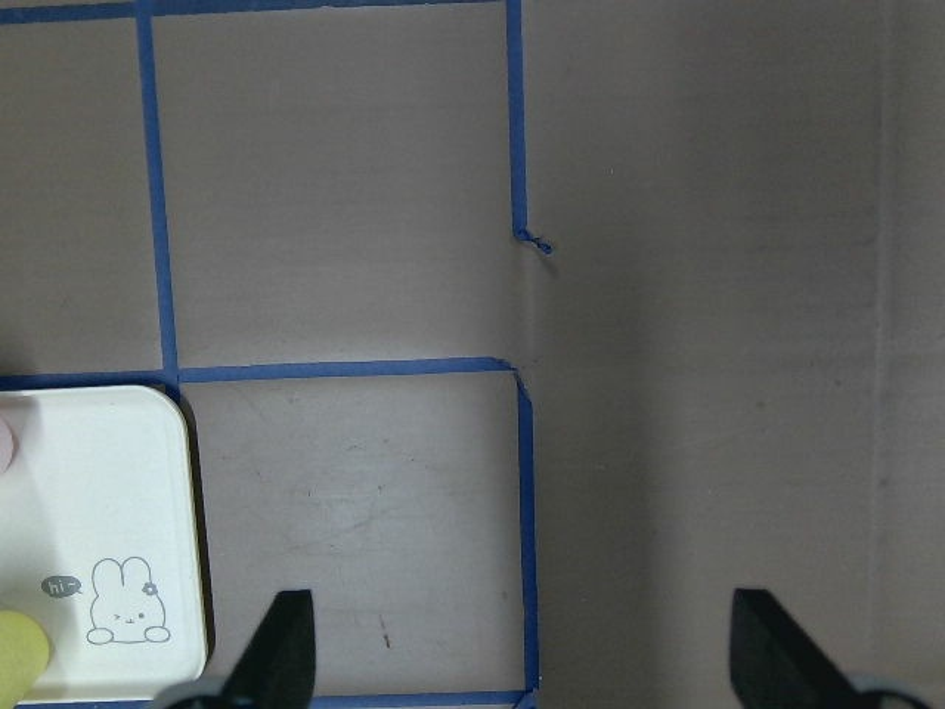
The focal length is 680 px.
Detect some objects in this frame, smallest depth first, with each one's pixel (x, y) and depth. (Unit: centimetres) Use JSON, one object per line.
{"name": "yellow round object", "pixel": [24, 646], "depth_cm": 45.6}
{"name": "pink round object", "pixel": [6, 439], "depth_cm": 45.9}
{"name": "white rectangular tray", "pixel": [99, 542], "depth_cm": 47.6}

